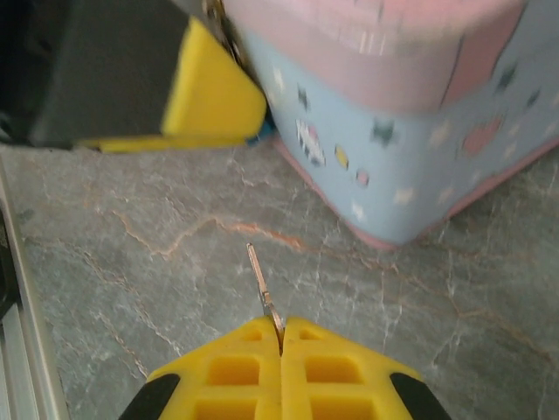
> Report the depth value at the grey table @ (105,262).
0.271 m
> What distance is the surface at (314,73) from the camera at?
0.083 m
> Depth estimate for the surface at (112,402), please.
0.215 m
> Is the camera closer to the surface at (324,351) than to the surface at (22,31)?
yes
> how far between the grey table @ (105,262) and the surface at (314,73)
0.252 m
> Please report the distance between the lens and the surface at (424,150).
0.080 m
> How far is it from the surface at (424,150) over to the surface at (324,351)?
0.051 m
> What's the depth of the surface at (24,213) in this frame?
0.383 m
